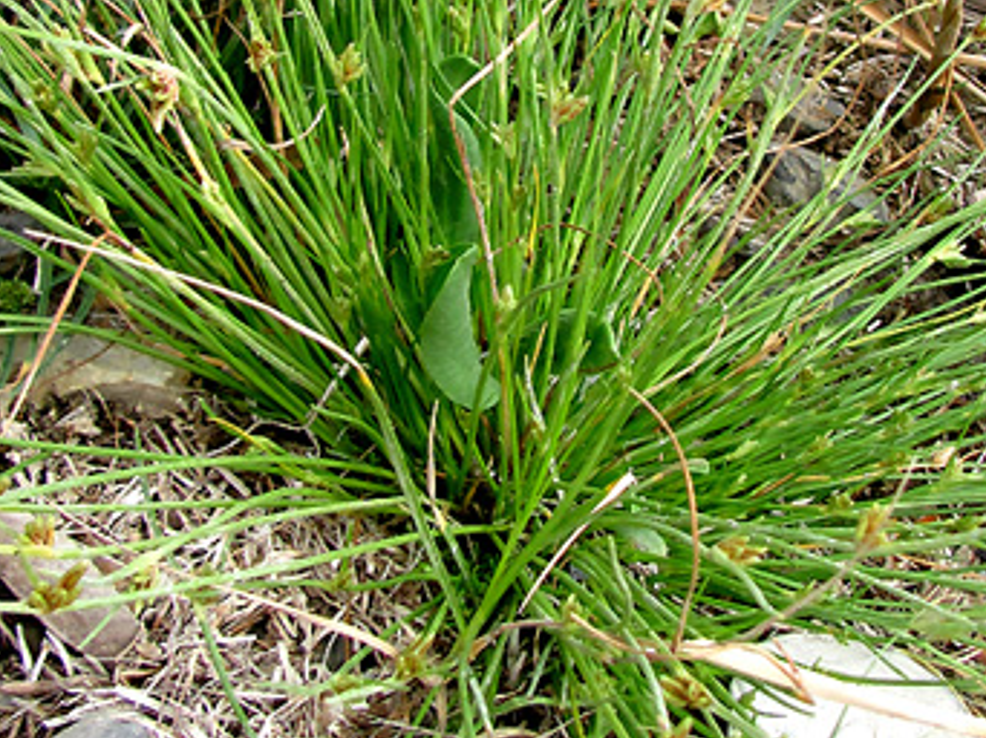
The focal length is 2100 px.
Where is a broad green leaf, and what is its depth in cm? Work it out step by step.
Pixel: (456, 341)
Opposite edges: (462, 252), (462, 405)
Apparent size = 405 - 252 = 153 px
Real size ~ 3.4 cm
Distance = focal length * real size / apparent size = 2100 * 3.4 / 153 = 46.7 cm
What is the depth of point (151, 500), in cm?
51.0
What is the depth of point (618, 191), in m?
0.497
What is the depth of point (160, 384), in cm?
52.8
